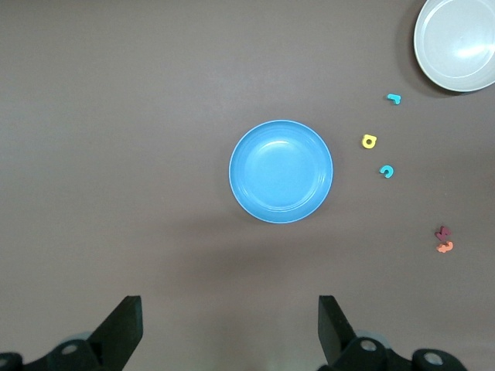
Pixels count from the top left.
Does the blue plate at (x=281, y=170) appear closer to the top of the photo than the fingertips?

Yes.

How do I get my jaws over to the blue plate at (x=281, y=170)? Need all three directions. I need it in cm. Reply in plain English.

The end effector reaches the blue plate with its fingertips after moving 7.0 centimetres to the right, 6.1 centimetres up and 42.7 centimetres forward.

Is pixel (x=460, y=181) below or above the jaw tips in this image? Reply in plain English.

In the image, pixel (x=460, y=181) is above the jaw tips.

